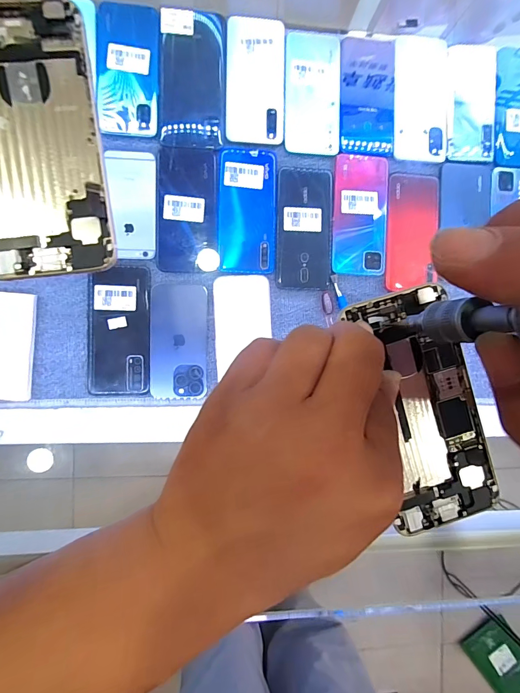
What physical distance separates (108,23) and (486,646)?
184.7 cm

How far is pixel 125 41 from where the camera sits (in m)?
0.439

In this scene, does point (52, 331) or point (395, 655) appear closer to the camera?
point (52, 331)

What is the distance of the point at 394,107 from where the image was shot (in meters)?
0.481

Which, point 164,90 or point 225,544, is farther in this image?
point 164,90

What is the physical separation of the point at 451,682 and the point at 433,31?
234.6 centimetres

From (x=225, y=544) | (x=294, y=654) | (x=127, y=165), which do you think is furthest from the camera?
(x=294, y=654)

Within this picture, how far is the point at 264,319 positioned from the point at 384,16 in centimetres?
153.4

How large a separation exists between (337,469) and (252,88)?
0.510 meters

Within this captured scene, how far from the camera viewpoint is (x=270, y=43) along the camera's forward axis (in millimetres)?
460

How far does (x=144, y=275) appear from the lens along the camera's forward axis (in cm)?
45.2

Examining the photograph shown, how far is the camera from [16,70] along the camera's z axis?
18.2 cm

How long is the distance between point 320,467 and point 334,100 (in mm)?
513

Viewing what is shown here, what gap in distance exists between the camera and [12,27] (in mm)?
181

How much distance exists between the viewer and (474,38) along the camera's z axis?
4.600ft

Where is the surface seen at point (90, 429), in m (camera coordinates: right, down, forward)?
(-0.248, 0.121, 0.520)

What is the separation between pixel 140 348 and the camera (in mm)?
449

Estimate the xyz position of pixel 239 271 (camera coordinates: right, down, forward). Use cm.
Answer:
(-2.7, -9.8, 46.5)

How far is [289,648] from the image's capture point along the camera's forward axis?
0.671m

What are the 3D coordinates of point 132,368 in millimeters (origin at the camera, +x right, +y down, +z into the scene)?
(-160, 28, 446)

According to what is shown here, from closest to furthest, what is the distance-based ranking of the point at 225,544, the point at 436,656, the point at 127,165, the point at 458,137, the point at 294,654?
1. the point at 225,544
2. the point at 127,165
3. the point at 458,137
4. the point at 294,654
5. the point at 436,656

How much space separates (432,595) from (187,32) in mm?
1480

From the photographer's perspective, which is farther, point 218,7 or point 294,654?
point 294,654
